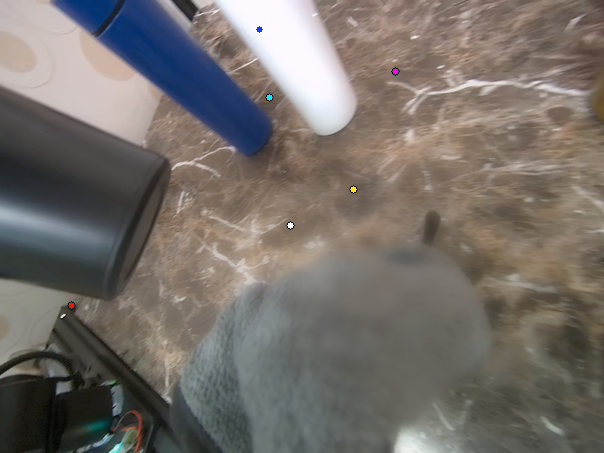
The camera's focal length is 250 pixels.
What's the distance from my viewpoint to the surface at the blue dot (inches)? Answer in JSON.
{"answer_in": 7.8}

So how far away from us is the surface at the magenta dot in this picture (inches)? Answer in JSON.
{"answer_in": 11.2}

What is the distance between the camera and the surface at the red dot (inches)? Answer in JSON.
{"answer_in": 21.9}

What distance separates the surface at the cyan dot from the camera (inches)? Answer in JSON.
{"answer_in": 15.5}

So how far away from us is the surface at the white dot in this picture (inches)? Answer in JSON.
{"answer_in": 11.8}

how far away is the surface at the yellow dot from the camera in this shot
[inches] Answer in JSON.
{"answer_in": 10.6}

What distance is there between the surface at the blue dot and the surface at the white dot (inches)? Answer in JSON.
{"answer_in": 6.9}

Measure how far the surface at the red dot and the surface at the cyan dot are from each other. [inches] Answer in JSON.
{"answer_in": 22.8}

